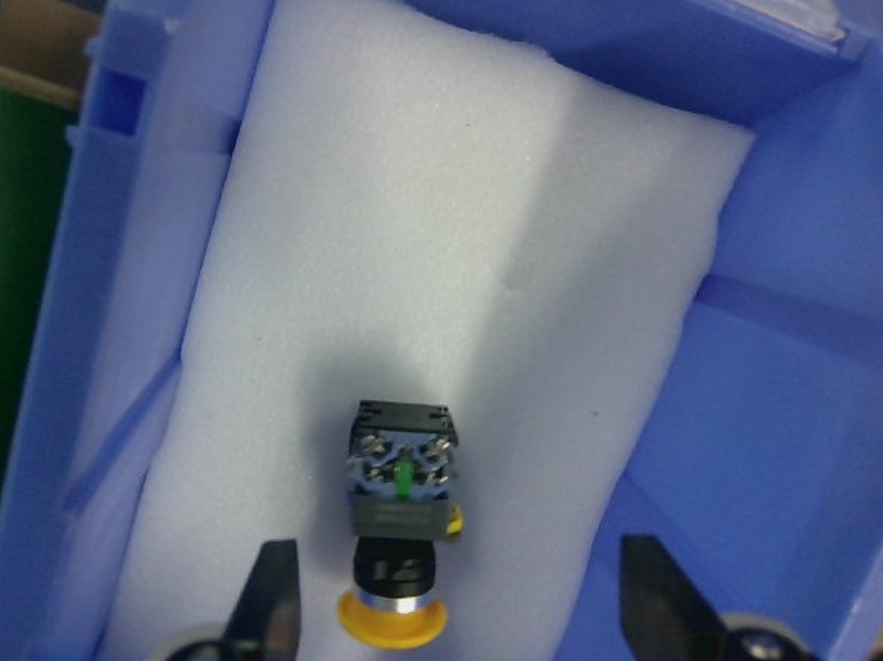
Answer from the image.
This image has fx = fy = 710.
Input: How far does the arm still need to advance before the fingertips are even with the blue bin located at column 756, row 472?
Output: ~5.3 centimeters
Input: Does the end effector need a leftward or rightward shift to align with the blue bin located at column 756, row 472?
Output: Right
